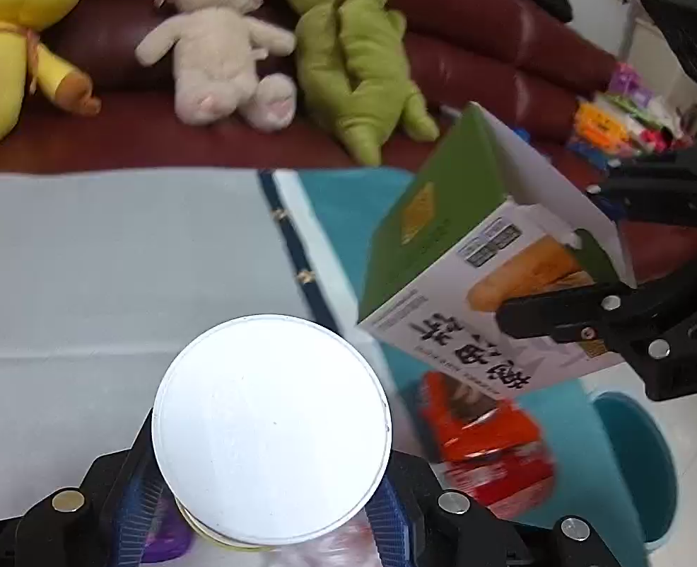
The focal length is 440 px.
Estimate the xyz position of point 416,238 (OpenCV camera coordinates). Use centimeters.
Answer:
(2.8, -1.8, 17.5)

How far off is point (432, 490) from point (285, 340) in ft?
0.15

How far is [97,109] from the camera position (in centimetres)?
56.7

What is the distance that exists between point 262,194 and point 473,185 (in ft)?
1.11

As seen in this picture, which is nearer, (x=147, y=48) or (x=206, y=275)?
(x=206, y=275)

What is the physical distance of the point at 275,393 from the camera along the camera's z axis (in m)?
0.09

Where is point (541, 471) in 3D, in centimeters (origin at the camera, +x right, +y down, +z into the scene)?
(12.9, 11.4, 24.1)

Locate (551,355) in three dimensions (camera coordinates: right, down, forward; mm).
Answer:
(94, 30, 180)

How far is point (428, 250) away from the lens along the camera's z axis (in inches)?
6.41

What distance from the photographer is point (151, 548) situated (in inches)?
6.99

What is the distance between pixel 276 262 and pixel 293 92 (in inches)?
14.64

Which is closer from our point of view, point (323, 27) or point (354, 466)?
point (354, 466)

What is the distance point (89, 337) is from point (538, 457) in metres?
0.32

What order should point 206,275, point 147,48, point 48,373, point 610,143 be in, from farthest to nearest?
point 610,143 → point 147,48 → point 206,275 → point 48,373

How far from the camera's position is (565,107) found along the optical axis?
133.6cm

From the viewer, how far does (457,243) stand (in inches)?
5.72

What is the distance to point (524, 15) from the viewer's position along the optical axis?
1146 mm

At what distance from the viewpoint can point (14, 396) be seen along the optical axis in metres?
0.21

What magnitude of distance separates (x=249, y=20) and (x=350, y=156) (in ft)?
1.10

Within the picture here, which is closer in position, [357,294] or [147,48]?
[357,294]

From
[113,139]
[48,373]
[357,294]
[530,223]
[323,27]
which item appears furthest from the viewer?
[323,27]

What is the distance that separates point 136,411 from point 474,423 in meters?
0.21

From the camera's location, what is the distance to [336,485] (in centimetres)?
8.0
